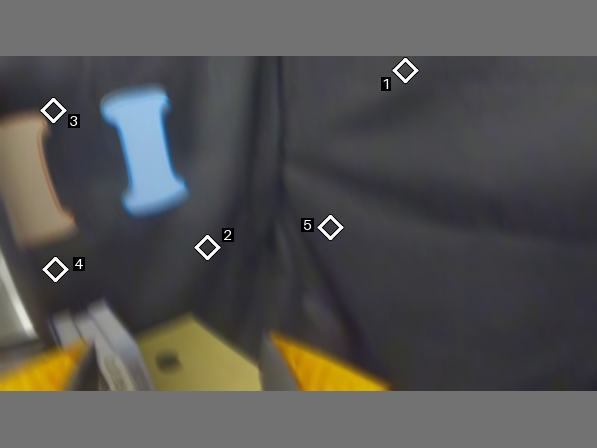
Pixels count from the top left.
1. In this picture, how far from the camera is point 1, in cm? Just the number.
72.9
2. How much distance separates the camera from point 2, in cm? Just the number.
100.9
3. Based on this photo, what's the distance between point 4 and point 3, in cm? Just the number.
46.2
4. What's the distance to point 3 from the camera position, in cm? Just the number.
64.4
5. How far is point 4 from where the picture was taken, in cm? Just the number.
77.2
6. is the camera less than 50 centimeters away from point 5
no
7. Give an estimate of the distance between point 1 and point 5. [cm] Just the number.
51.5
